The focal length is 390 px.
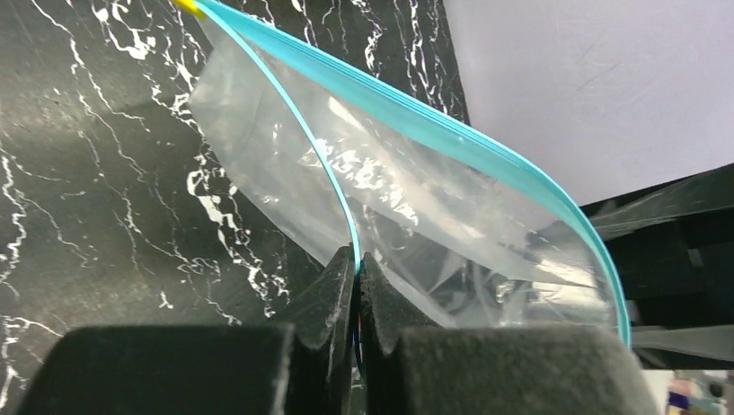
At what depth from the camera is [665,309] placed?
0.645ft

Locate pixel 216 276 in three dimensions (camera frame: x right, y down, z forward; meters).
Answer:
(-0.131, 0.060, 0.335)

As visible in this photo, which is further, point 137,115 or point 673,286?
point 137,115

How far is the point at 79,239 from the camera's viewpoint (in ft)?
0.849

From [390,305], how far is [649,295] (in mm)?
177

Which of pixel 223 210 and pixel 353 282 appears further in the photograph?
pixel 223 210

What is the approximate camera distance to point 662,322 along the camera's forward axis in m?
0.198

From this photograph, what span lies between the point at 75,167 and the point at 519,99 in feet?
2.158

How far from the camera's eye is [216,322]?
13.18 inches

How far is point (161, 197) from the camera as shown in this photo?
11.84 inches

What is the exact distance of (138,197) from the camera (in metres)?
0.288

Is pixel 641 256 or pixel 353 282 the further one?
pixel 641 256

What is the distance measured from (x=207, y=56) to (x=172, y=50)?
0.099ft

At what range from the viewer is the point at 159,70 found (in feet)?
0.988

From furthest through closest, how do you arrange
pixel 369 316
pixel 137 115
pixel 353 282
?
1. pixel 137 115
2. pixel 353 282
3. pixel 369 316

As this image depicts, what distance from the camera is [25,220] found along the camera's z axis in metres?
0.237

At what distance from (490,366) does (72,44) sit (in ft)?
1.089

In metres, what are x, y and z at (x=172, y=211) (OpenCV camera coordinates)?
(-0.156, 0.003, 0.307)

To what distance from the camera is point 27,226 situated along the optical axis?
23.8 centimetres

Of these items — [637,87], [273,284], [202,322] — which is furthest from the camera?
[637,87]

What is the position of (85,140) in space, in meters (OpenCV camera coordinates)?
(-0.194, -0.046, 0.262)

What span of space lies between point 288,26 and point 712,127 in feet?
1.969

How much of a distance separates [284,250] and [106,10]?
9.58 inches
